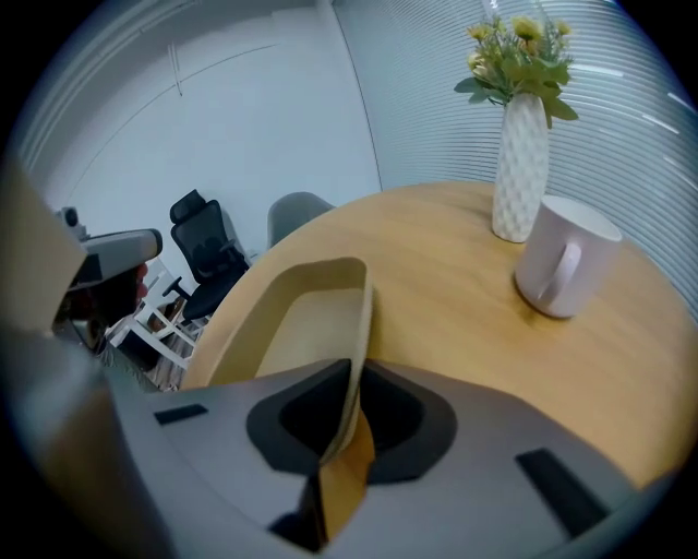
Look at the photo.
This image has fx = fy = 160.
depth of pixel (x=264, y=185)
1.195 m
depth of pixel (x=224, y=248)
0.887 m
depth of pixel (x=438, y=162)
0.772 m
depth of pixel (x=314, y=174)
1.283 m
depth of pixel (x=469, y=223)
0.275 m
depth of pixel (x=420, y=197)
0.439 m
